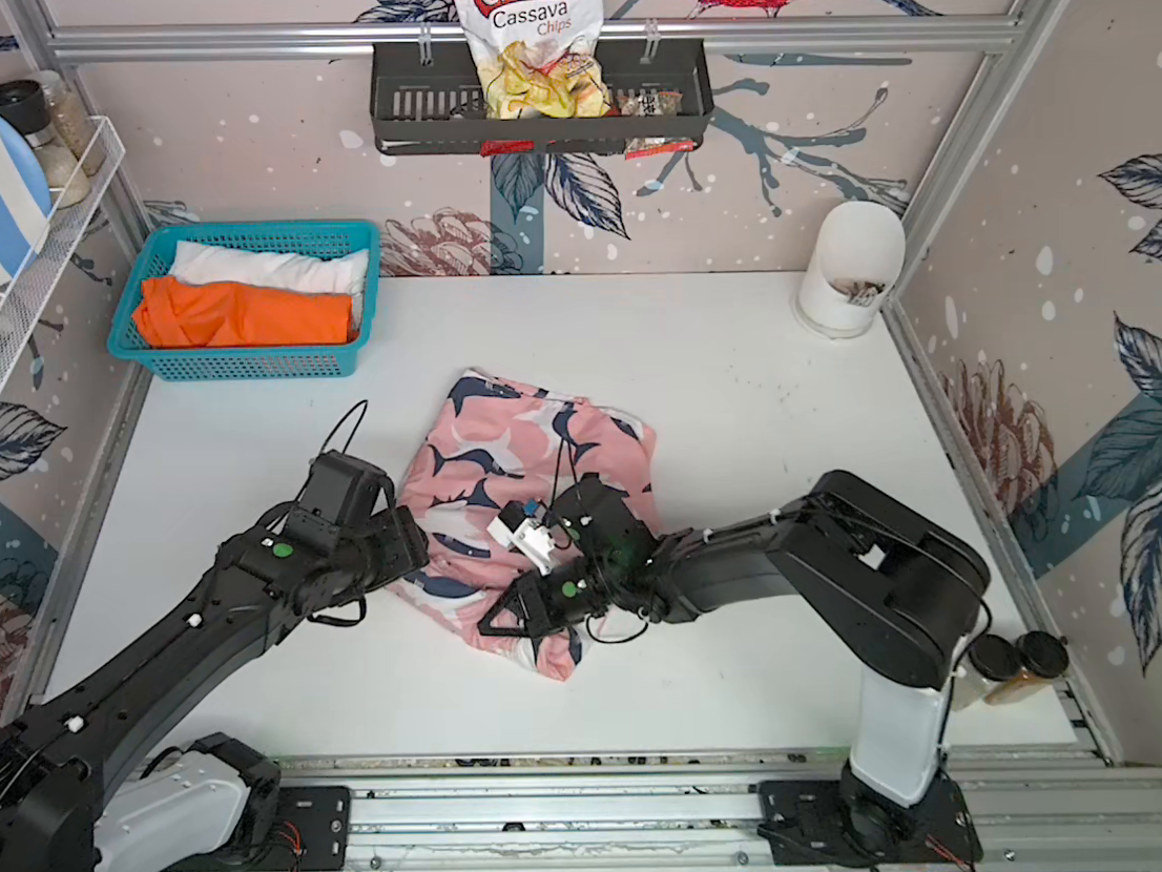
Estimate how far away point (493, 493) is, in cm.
98.5
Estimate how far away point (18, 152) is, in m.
0.80
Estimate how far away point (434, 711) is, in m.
0.88
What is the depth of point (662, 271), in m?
1.27
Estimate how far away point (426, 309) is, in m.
1.20
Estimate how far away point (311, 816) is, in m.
0.75
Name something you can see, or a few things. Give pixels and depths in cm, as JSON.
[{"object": "white shorts", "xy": [345, 276], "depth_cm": 113.9}, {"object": "orange cloth", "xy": [168, 311], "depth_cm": 108.1}, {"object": "beige spice jar", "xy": [70, 119], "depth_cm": 86.5}, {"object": "white mannequin head", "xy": [860, 242], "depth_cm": 110.0}, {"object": "teal plastic basket", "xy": [268, 299], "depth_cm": 111.8}]
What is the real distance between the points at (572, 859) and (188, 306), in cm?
83.4
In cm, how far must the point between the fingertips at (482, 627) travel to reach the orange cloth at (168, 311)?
61.7
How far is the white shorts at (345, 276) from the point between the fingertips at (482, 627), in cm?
54.3
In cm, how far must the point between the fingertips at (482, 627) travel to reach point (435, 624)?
5.5
